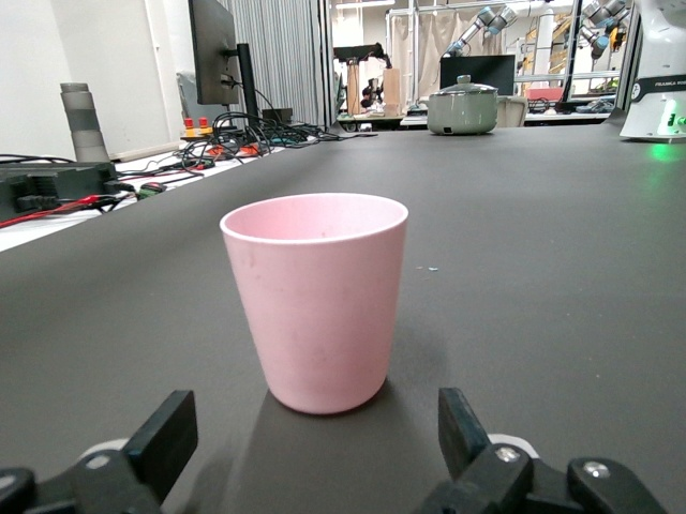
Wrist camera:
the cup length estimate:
100 mm
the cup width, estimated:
61 mm
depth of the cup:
146 mm
